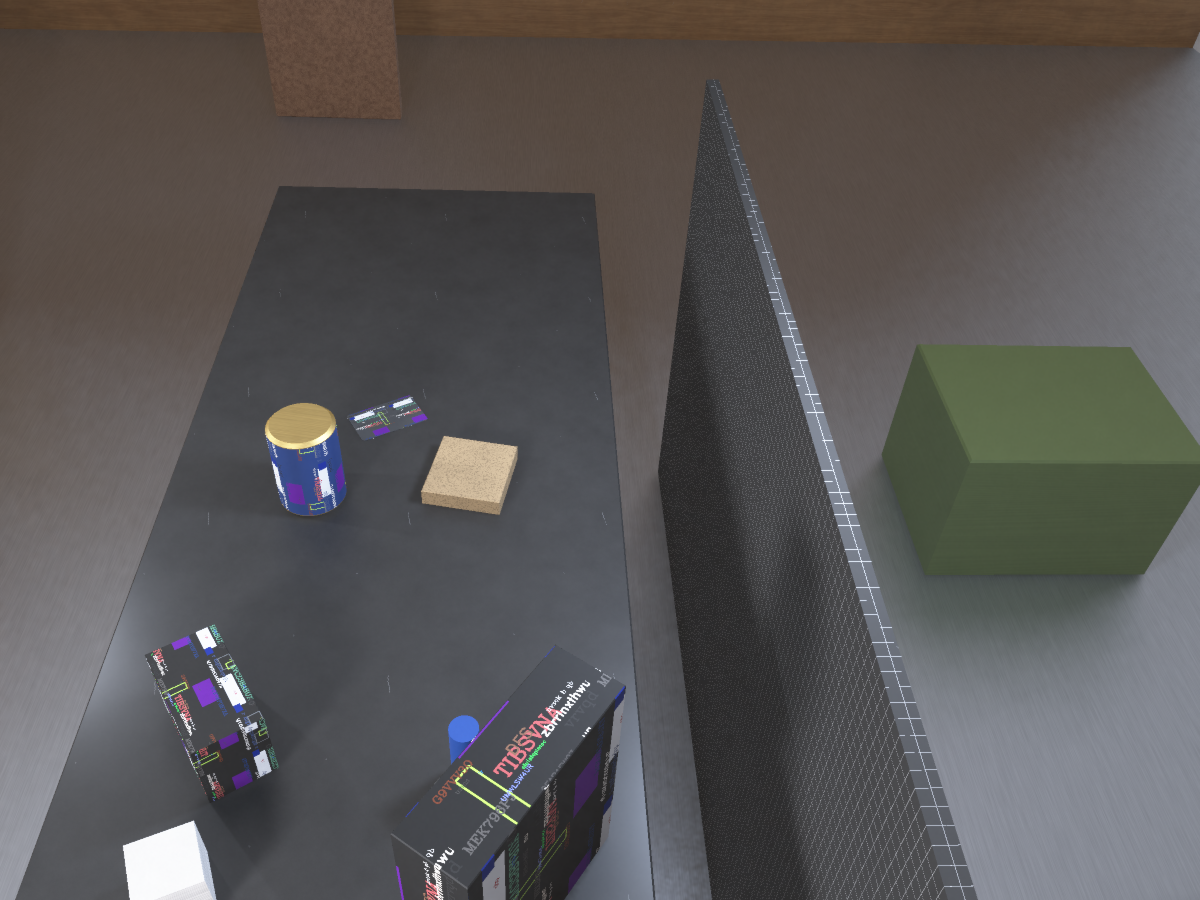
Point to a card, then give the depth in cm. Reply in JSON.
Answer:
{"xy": [386, 418], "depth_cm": 128.5}

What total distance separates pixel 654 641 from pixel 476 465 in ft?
2.559

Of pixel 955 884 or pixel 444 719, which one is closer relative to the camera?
pixel 955 884

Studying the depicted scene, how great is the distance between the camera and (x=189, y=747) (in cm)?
85.2

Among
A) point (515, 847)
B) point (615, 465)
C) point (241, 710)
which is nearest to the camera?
point (515, 847)

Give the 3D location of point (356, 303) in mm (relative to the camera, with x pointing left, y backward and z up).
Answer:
(345, -1464, 208)

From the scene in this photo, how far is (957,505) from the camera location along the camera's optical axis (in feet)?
6.180

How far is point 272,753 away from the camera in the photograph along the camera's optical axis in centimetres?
91.2

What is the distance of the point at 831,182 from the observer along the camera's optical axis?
318.8 cm

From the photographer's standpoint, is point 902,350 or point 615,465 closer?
point 615,465

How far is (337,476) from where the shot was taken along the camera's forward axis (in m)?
1.144

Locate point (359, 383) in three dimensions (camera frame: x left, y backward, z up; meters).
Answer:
(0.311, -1.334, 0.086)

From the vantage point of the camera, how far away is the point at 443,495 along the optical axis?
116.7 centimetres

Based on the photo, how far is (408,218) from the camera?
1641 millimetres

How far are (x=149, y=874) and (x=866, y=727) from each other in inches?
22.66

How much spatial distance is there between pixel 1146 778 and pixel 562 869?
1.319m

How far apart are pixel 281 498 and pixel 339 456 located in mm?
85

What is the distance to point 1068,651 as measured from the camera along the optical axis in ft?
6.231
